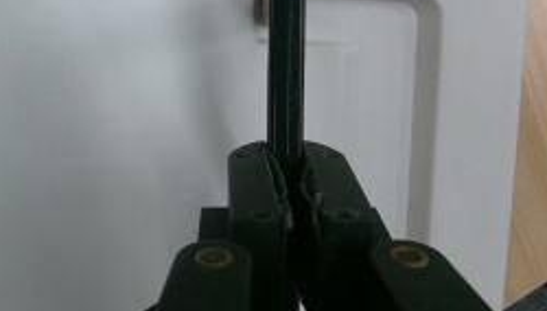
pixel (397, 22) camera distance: 21.6 centimeters
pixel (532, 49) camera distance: 24.0 centimeters
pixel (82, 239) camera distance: 18.3 centimeters
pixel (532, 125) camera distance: 24.4 centimeters
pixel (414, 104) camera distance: 22.3 centimeters
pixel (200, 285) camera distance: 6.6 centimeters
